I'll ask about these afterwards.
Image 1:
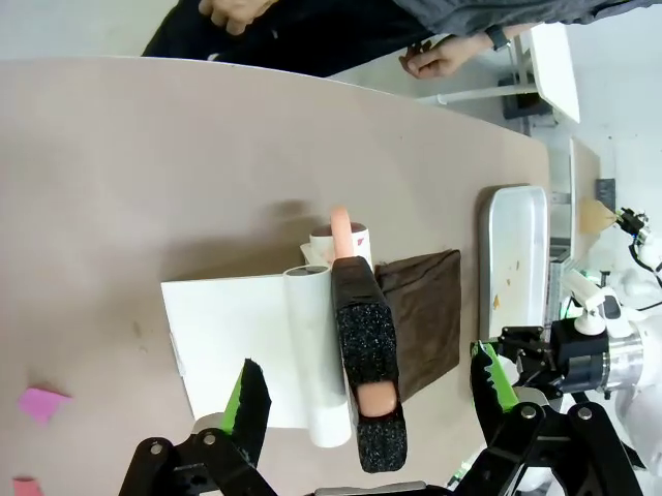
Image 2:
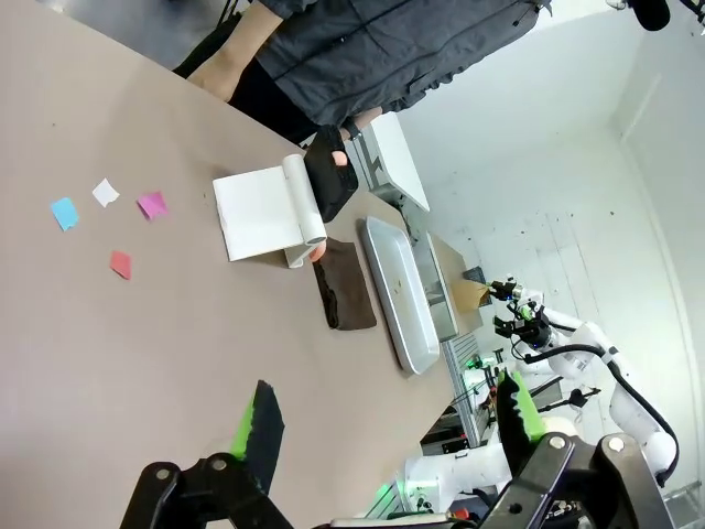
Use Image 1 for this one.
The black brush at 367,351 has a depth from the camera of 13.3 cm.
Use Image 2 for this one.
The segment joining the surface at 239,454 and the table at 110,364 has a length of 21.7 cm.
